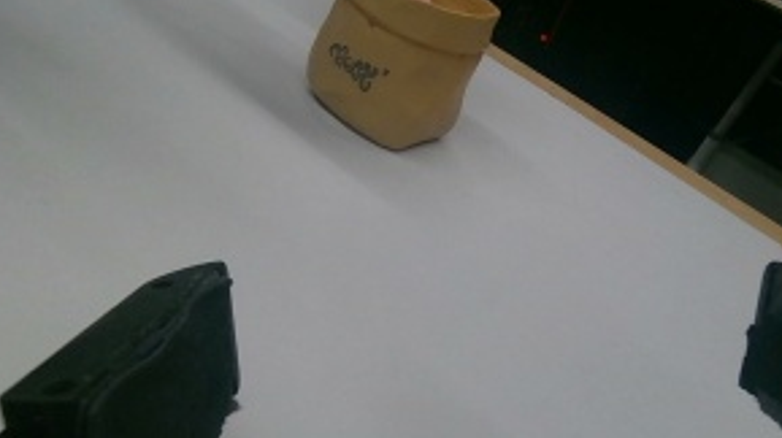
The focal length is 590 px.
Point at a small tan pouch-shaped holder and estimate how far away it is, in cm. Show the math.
Location: (399, 47)
Endpoints: (324, 19), (465, 82)
Span in the image = √((465 - 324)² + (82 - 19)²) = 154 px
Real span ≈ 7.7 cm
Distance from the camera = focal length · real span / span in the image = 590 · 7.7 / 154 = 29.5 cm
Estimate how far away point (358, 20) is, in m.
0.279
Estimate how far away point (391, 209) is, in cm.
26.4
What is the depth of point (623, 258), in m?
0.305
